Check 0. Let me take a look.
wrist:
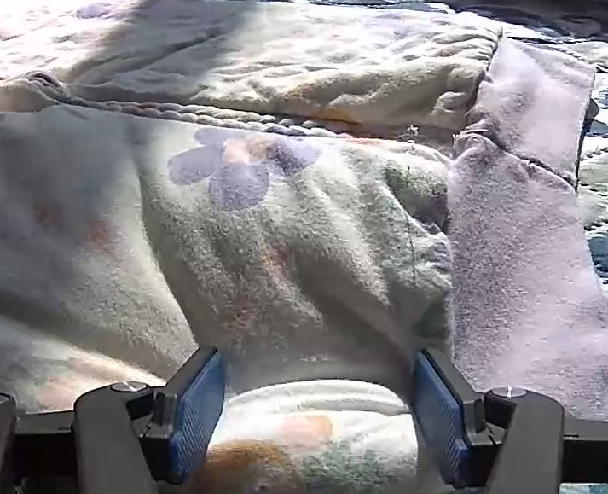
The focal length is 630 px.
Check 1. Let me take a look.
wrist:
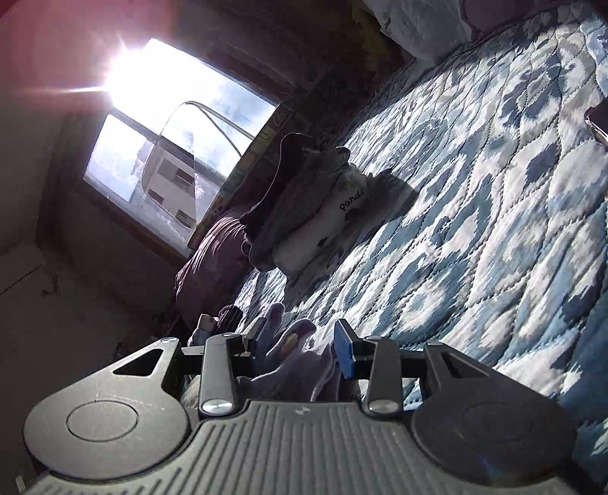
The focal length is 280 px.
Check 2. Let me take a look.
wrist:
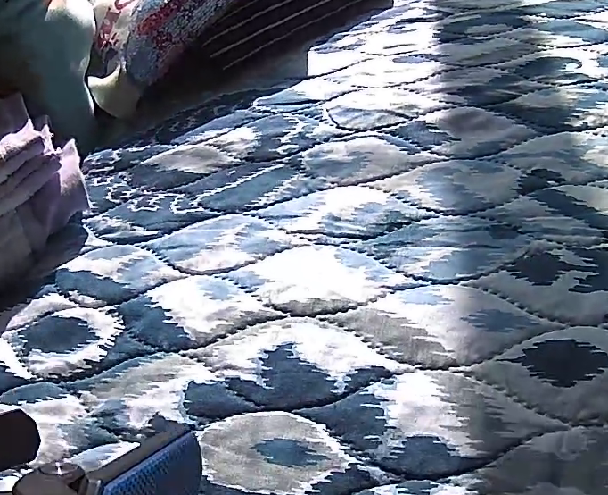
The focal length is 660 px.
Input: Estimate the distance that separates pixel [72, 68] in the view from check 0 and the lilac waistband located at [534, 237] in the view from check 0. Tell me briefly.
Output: It's about 21.6 cm.
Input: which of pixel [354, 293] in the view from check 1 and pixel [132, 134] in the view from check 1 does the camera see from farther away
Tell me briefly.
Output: That's pixel [132, 134] in the view from check 1.
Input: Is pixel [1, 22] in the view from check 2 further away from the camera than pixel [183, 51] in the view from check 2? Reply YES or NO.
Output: NO
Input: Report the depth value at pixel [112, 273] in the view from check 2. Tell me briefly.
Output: The camera is 33.5 cm from pixel [112, 273] in the view from check 2.
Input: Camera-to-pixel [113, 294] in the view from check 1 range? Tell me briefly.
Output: That's 215.3 cm.
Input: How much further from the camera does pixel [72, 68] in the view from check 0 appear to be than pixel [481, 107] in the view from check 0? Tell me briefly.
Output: It's 6.0 cm farther away.
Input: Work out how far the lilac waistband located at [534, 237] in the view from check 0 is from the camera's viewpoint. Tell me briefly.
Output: About 17.4 cm from the camera.
